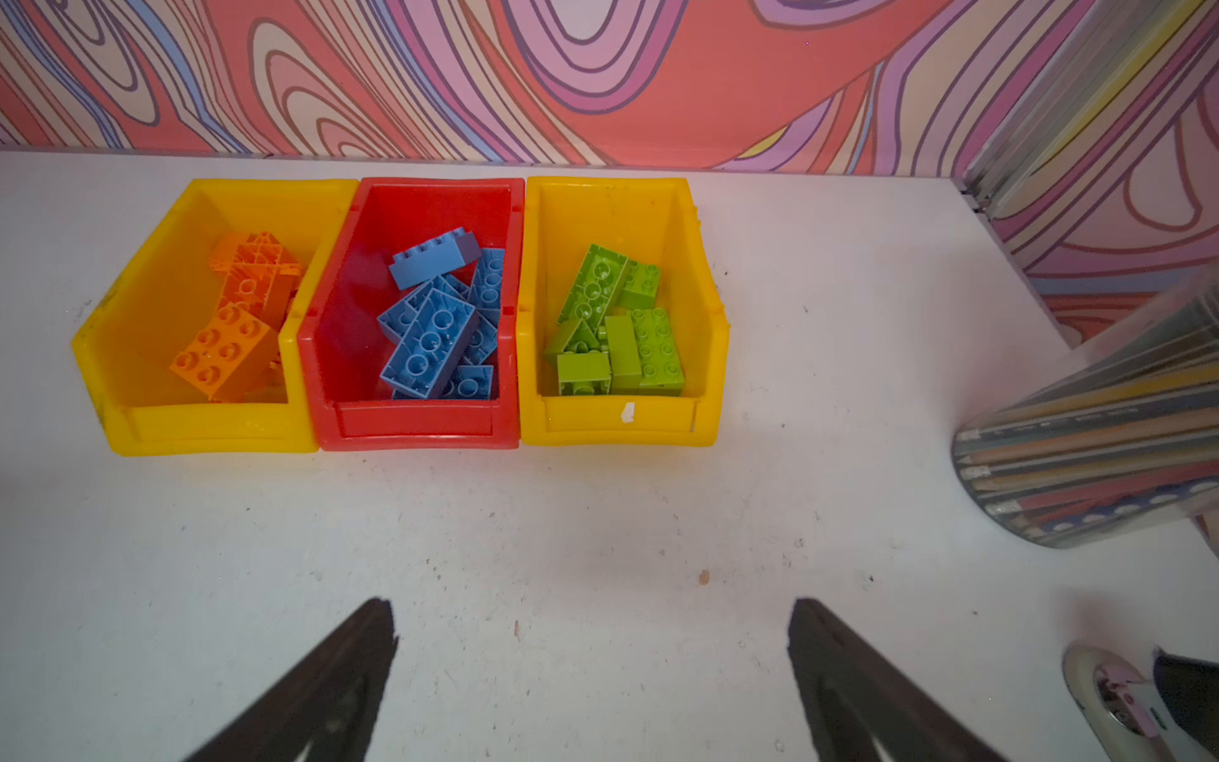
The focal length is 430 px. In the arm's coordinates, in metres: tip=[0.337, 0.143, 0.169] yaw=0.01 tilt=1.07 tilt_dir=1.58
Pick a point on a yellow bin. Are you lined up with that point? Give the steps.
Yellow bin: at (159, 416)
Spot straight below the gripper: (581, 665)
Error right in the image ≈ -0.247 m
Error up in the image ≈ 0.116 m
Image right, in the arm's axes = (cos(yaw), sin(yaw)) = (cos(0.01), sin(0.01)) = (1.000, 0.010)
Image up, in the arm's axes = (-sin(yaw), cos(yaw)) = (-0.010, 1.000)
Move = error right * image right + error up * image up = -0.247 * (1.000, 0.010) + 0.116 * (-0.010, 1.000) = (-0.248, 0.114) m
Target = tip + move = (0.337, 0.143) + (-0.248, 0.114) = (0.089, 0.257) m
Distance to move = sqrt((-0.248)^2 + 0.114^2) = 0.273 m
Lined up (within 0.02 m)? 0.273 >= 0.02, so no
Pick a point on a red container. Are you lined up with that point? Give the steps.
Red container: at (404, 213)
Spot straight below the gripper: (581, 665)
Error right in the image ≈ -0.133 m
Error up in the image ≈ 0.272 m
Image right, in the arm's axes = (cos(yaw), sin(yaw)) = (cos(0.01), sin(0.01)) = (1.000, 0.010)
Image up, in the arm's axes = (-sin(yaw), cos(yaw)) = (-0.010, 1.000)
Move = error right * image right + error up * image up = -0.133 * (1.000, 0.010) + 0.272 * (-0.010, 1.000) = (-0.136, 0.271) m
Target = tip + move = (0.337, 0.143) + (-0.136, 0.271) = (0.201, 0.414) m
Distance to move = sqrt((-0.136)^2 + 0.271^2) = 0.303 m
Lined up (within 0.02 m)? 0.303 >= 0.02, so no
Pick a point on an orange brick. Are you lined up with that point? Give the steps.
Orange brick: at (226, 358)
Spot straight below the gripper: (581, 665)
Error right in the image ≈ -0.205 m
Error up in the image ≈ 0.141 m
Image right, in the arm's axes = (cos(yaw), sin(yaw)) = (cos(0.01), sin(0.01)) = (1.000, 0.010)
Image up, in the arm's axes = (-sin(yaw), cos(yaw)) = (-0.010, 1.000)
Move = error right * image right + error up * image up = -0.205 * (1.000, 0.010) + 0.141 * (-0.010, 1.000) = (-0.206, 0.139) m
Target = tip + move = (0.337, 0.143) + (-0.206, 0.139) = (0.131, 0.282) m
Distance to move = sqrt((-0.206)^2 + 0.139^2) = 0.249 m
Lined up (within 0.02 m)? 0.249 >= 0.02, so no
